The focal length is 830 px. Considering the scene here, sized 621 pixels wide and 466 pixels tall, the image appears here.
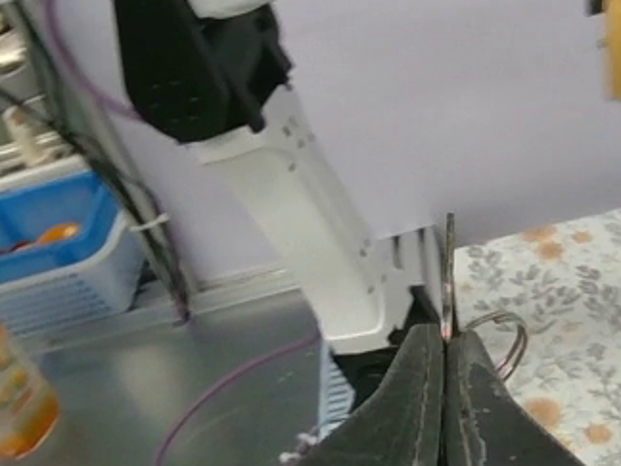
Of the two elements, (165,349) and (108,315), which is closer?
(165,349)

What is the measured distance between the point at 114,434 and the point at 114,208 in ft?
0.910

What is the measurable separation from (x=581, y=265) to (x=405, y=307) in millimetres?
275

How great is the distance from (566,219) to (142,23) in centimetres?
62.0

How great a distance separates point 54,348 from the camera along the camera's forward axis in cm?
100.7

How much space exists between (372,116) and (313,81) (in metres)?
0.072

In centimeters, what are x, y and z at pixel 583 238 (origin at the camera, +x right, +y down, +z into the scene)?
(28.7, 0.6, 83.8)

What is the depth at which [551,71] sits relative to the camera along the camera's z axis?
833 mm

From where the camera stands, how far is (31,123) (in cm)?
142.8

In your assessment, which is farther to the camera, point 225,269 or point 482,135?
point 225,269

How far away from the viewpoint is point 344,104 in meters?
0.870

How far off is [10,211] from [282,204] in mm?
670

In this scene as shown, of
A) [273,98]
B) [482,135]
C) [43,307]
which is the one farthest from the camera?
[43,307]

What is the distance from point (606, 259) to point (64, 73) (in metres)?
0.558

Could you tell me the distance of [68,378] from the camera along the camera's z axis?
0.952 metres

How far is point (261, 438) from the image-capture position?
775mm

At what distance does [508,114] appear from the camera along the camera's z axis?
866 millimetres

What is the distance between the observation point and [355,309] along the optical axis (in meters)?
0.592

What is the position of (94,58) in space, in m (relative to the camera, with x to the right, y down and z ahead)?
(-0.198, -0.164, 0.826)

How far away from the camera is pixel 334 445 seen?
0.298ft

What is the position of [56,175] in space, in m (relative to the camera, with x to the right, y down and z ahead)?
(-0.311, -0.072, 1.108)

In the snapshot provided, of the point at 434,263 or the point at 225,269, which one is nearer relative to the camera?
the point at 434,263

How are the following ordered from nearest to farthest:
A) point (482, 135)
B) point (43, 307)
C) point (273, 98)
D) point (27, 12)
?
point (273, 98)
point (27, 12)
point (482, 135)
point (43, 307)
